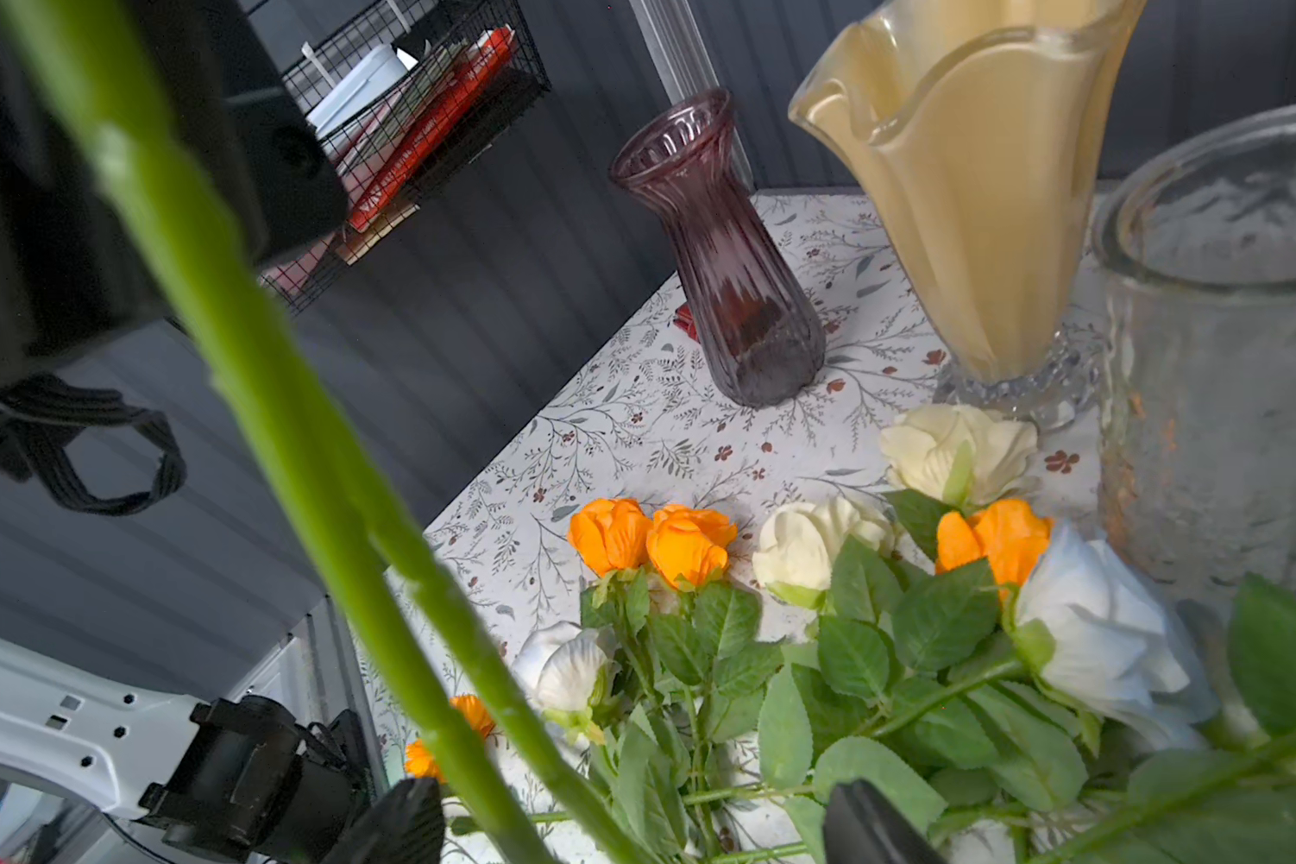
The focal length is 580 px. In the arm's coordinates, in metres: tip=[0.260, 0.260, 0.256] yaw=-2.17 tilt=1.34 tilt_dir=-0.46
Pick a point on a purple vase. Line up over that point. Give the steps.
Purple vase: at (752, 310)
Going straight down, the gripper lands: below the picture
Gap right in the picture ≈ 0.022 m
Gap up in the picture ≈ 0.371 m
Picture right, in the arm's axes = (cos(yaw), sin(yaw)) = (cos(-2.17), sin(-2.17)) = (-0.564, -0.826)
Picture up, in the arm's axes = (-sin(yaw), cos(yaw)) = (0.826, -0.564)
Move = gap right × picture right + gap up × picture up = 0.022 × (-0.564, -0.826) + 0.371 × (0.826, -0.564) = (0.294, -0.227) m
Goal = tip + move = (0.260, 0.260) + (0.294, -0.227) = (0.554, 0.033) m
Distance to move = √(0.294² + (-0.227)²) = 0.371 m
Lined up to begin with (within 0.02 m)? 0.371 ≥ 0.02, so no
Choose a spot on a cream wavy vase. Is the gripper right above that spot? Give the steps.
Cream wavy vase: at (953, 94)
Going straight down, the gripper lands: below the picture
Gap right in the picture ≈ 0.132 m
Gap up in the picture ≈ 0.226 m
Picture right, in the arm's axes = (cos(yaw), sin(yaw)) = (cos(-2.17), sin(-2.17)) = (-0.564, -0.826)
Picture up, in the arm's axes = (-sin(yaw), cos(yaw)) = (0.826, -0.564)
Move = gap right × picture right + gap up × picture up = 0.132 × (-0.564, -0.826) + 0.226 × (0.826, -0.564) = (0.112, -0.236) m
Goal = tip + move = (0.260, 0.260) + (0.112, -0.236) = (0.372, 0.024) m
Distance to move = √(0.112² + (-0.236)²) = 0.261 m
Lined up (within 0.02 m)? 0.261 ≥ 0.02, so no
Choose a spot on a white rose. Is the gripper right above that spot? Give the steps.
White rose: at (959, 450)
Going straight down, the gripper lands: below the picture
Gap right in the picture ≈ 0.107 m
Gap up in the picture ≈ 0.221 m
Picture right, in the arm's axes = (cos(yaw), sin(yaw)) = (cos(-2.17), sin(-2.17)) = (-0.564, -0.826)
Picture up, in the arm's axes = (-sin(yaw), cos(yaw)) = (0.826, -0.564)
Move = gap right × picture right + gap up × picture up = 0.107 × (-0.564, -0.826) + 0.221 × (0.826, -0.564) = (0.122, -0.213) m
Goal = tip + move = (0.260, 0.260) + (0.122, -0.213) = (0.382, 0.047) m
Distance to move = √(0.122² + (-0.213)²) = 0.245 m
Lined up (within 0.02 m)? 0.245 ≥ 0.02, so no
